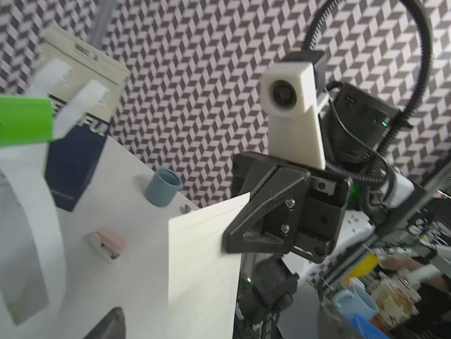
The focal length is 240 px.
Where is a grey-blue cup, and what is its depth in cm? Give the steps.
Location: (164, 185)
Opposite edges: (152, 203), (173, 171)
Size in the image = √((173 - 152)² + (203 - 171)²) = 38 px
Physical size ≈ 9.7 cm
Depth = focal length × physical size / size in the image = 240 × 9.7 / 38 = 61.3 cm
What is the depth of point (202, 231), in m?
0.140
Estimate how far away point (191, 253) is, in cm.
13.7
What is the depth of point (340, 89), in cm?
23.1
